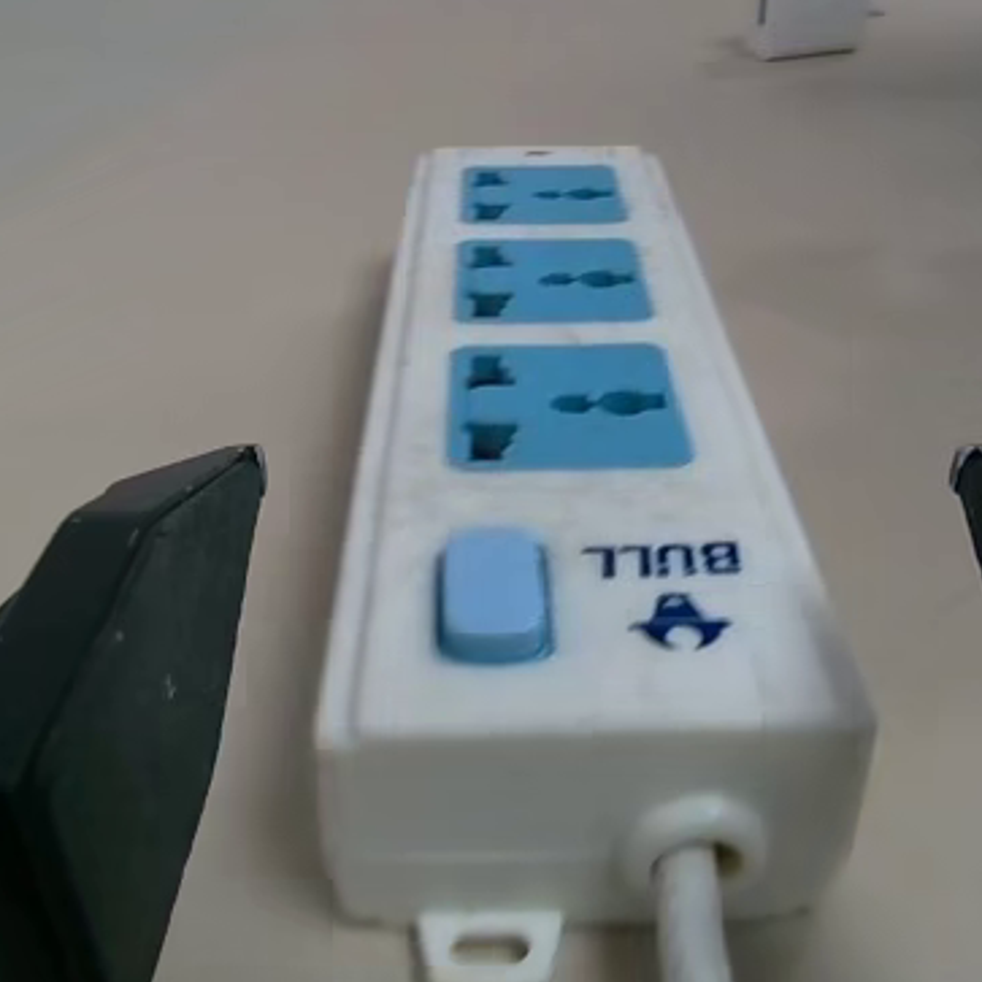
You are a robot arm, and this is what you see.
Side to side, the width of the power strip at (x=593, y=674) is about six centimetres.
The distance from the camera to the switch at (x=496, y=620) comes out to twelve centimetres.
